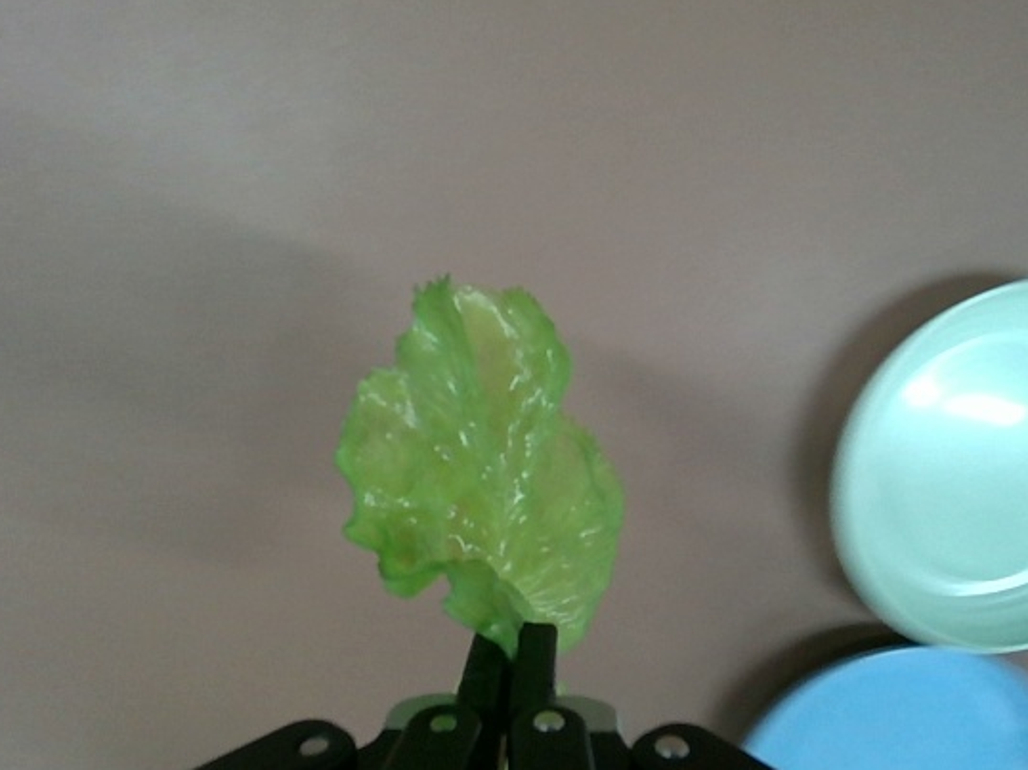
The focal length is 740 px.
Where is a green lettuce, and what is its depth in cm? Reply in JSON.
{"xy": [484, 490], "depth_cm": 17.0}
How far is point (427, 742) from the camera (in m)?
0.113
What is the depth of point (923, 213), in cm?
37.0
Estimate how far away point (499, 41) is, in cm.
33.6
